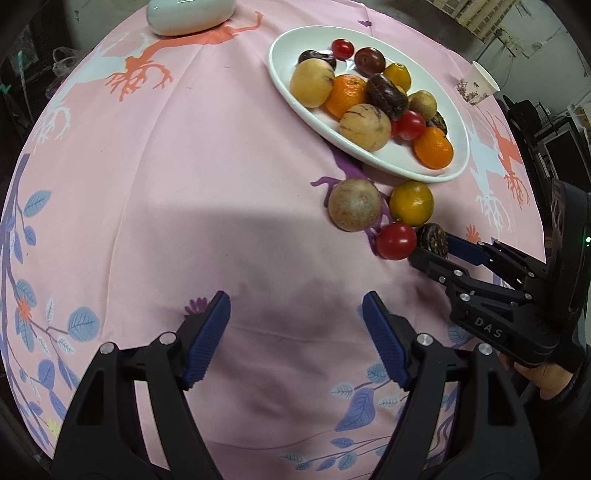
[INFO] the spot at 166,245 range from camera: 14.2 cm.
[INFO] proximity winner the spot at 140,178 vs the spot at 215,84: The spot at 140,178.
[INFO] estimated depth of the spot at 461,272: 13.0 cm.
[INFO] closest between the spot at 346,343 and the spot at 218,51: The spot at 346,343.
